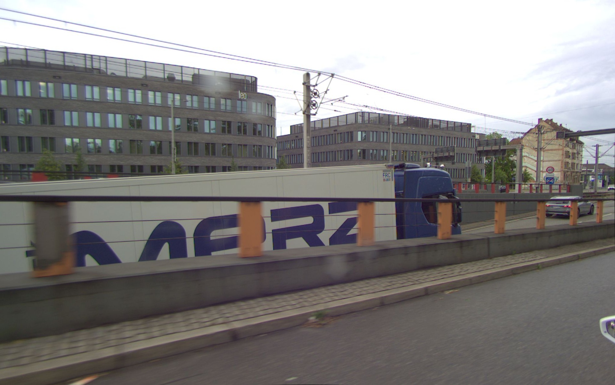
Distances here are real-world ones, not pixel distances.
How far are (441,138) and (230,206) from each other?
254ft

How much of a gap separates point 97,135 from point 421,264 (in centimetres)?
5269

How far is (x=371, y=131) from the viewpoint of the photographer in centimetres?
6631

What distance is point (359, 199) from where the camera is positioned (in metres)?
6.94

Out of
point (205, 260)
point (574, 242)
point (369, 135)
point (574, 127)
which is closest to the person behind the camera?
point (205, 260)

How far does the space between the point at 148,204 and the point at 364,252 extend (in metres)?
3.46

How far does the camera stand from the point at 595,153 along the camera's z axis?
164 ft

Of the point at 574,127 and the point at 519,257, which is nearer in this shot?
the point at 519,257

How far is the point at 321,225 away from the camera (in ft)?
21.3

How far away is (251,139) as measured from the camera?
2177 inches

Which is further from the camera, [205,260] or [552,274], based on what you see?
[552,274]

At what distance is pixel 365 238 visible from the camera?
202 inches

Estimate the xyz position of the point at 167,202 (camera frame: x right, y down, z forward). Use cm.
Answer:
(-223, 11, 494)

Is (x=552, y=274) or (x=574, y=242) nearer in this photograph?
(x=552, y=274)

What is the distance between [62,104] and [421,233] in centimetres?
5349

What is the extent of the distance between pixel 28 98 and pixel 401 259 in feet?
185

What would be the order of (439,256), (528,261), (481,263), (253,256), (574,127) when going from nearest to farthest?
1. (253,256)
2. (439,256)
3. (481,263)
4. (528,261)
5. (574,127)

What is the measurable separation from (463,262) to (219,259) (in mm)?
4707

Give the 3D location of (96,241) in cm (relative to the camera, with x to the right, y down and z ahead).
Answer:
(-301, 63, 446)

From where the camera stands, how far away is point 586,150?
5073cm

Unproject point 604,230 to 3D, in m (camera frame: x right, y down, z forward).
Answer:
(9.71, 1.13, 10.39)

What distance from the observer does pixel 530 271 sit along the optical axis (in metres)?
6.48

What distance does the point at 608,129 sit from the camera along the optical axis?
20530 mm
